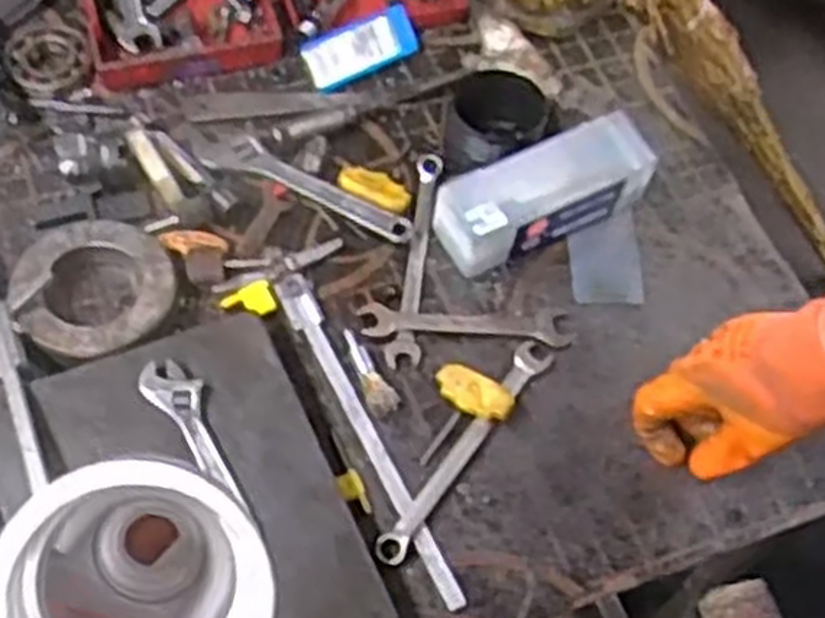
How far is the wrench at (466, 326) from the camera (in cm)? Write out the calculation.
Opposite edges: (364, 327), (574, 336)
Real size across the view ~ 15.6 cm
Size in pixels = sqrt((574 - 364)**2 + (336 - 327)**2) = 210 px
Focal length ~ 1060 px
Distance from the camera = focal length * real size / size in pixels = 1060 * 15.6 / 210 = 78.7 cm
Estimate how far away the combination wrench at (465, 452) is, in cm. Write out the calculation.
Opposite edges: (541, 348), (380, 560)
Real size across the view ~ 18.3 cm
Size in pixels = sqrt((541 - 380)**2 + (560 - 348)**2) = 266 px
Distance from the camera = focal length * real size / size in pixels = 1060 * 18.3 / 266 = 72.9 cm
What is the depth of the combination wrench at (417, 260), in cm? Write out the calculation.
Opposite edges: (425, 155), (401, 358)
Real size across the view ~ 15.7 cm
Size in pixels = sqrt((425 - 401)**2 + (358 - 155)**2) = 204 px
Distance from the camera = focal length * real size / size in pixels = 1060 * 15.7 / 204 = 81.6 cm
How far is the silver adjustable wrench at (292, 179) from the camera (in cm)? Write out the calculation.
Opposite edges: (193, 138), (411, 227)
Real size across the view ~ 18.5 cm
Size in pixels = sqrt((411 - 193)**2 + (227 - 138)**2) = 235 px
Distance from the camera = focal length * real size / size in pixels = 1060 * 18.5 / 235 = 83.4 cm
